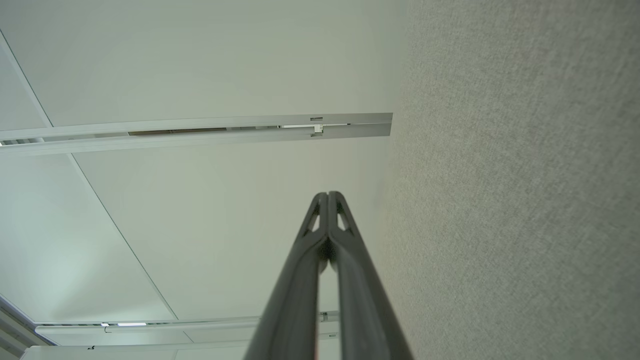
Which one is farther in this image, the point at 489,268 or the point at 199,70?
the point at 199,70

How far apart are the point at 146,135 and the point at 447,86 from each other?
2.685ft

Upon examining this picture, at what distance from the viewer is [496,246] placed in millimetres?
175

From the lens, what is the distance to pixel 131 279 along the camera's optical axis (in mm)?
1071

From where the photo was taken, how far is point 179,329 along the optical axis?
50.89 inches

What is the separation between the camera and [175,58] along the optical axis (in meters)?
0.620

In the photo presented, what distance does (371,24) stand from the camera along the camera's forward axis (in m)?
0.594

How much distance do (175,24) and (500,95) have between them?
0.706 meters

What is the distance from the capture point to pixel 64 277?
105.5 centimetres

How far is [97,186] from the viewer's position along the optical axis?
2.701 ft

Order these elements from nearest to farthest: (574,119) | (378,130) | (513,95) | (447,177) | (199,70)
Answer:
(574,119) < (513,95) < (447,177) < (199,70) < (378,130)

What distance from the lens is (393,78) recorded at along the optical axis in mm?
665

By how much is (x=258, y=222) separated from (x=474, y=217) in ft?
2.745

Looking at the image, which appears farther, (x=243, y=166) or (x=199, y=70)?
(x=243, y=166)

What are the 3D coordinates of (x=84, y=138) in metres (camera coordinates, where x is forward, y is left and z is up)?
(0.720, 0.719, 0.128)

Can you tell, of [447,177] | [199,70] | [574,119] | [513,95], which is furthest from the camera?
[199,70]

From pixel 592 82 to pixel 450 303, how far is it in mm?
207

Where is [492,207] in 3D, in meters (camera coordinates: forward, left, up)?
(0.177, -0.125, -0.019)

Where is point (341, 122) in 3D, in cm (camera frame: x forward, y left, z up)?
(73.1, -6.2, 17.3)

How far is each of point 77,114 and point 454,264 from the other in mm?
987

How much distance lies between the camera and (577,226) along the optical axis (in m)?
0.121

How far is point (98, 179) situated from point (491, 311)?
108.5 centimetres

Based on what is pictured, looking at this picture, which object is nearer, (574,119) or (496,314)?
(574,119)
